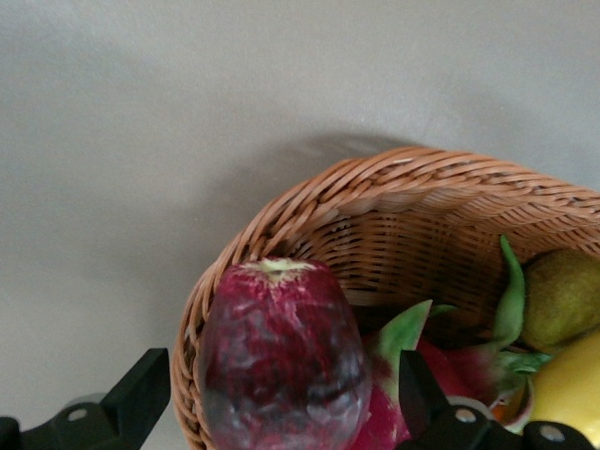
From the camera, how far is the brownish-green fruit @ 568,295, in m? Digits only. 0.230
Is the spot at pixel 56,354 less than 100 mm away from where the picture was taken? Nope.
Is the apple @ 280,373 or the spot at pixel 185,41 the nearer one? apple @ 280,373
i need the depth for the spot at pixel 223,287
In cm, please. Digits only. 15.4
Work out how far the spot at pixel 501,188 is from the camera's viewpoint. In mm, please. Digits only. 185
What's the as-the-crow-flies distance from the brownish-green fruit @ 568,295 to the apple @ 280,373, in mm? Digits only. 194
